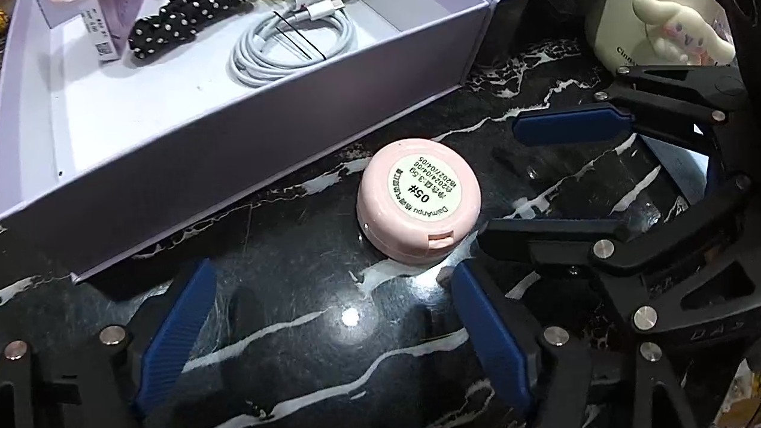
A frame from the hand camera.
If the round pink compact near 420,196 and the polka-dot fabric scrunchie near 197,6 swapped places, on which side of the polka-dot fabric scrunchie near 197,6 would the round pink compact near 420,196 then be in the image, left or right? Left.
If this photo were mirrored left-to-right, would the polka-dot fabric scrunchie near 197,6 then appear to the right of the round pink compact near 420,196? Yes.
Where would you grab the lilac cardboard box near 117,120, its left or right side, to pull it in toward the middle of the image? Right.
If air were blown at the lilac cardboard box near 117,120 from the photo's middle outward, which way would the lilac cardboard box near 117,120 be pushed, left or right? Left.
